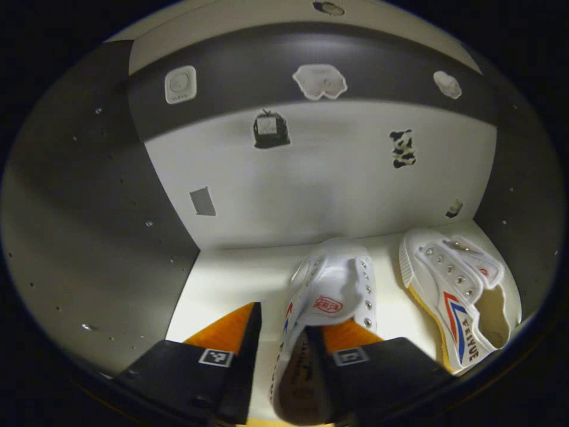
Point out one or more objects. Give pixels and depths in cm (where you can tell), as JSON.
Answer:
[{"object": "pale shelf", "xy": [233, 284], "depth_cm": 21.7}, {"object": "white shoe", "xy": [331, 290]}]

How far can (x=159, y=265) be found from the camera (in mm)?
181

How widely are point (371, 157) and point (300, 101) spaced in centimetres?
9.2

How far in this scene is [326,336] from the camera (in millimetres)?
88

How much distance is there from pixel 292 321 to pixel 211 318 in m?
0.12

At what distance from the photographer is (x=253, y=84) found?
12.4cm

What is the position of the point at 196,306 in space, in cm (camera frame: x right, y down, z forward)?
(-10.8, 13.1, 18.9)

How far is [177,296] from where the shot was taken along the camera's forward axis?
19.7 centimetres

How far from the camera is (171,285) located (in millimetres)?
193

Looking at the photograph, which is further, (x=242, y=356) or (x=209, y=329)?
(x=209, y=329)

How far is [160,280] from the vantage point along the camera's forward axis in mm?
176

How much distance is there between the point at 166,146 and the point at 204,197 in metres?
0.08

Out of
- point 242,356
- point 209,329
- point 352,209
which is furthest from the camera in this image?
point 352,209

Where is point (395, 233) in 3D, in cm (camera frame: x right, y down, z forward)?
(16.0, 3.2, 24.0)

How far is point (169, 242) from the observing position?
20.8 centimetres

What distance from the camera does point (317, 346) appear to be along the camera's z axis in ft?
0.26

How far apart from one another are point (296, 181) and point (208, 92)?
0.437 feet
